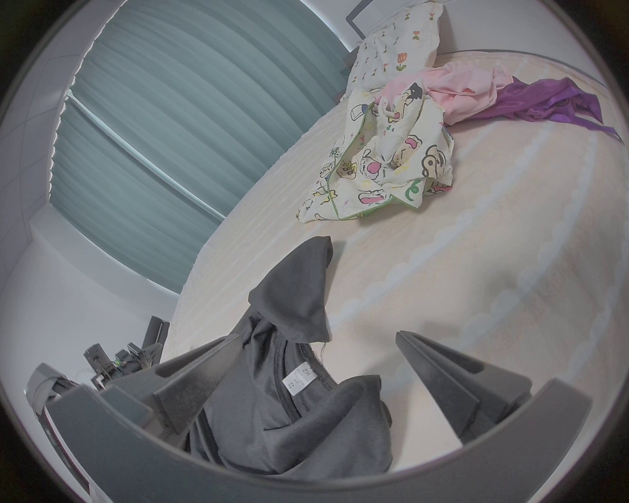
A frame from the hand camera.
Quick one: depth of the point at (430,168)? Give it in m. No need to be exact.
Approximately 0.12 m.
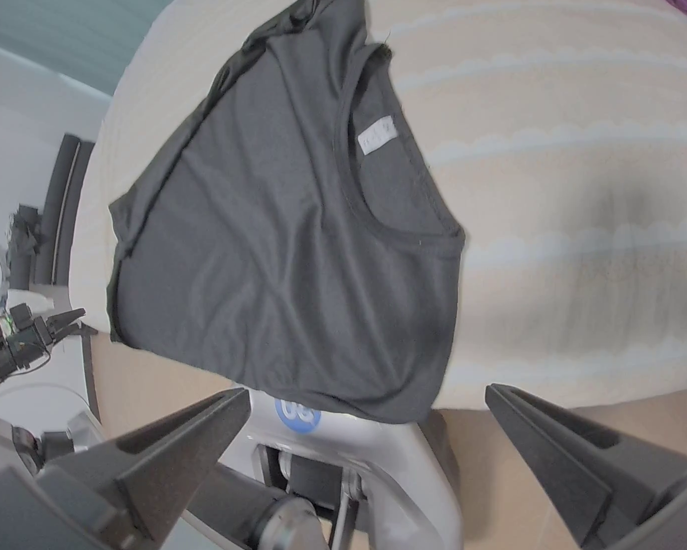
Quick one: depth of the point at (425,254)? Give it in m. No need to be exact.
Approximately 0.16 m.
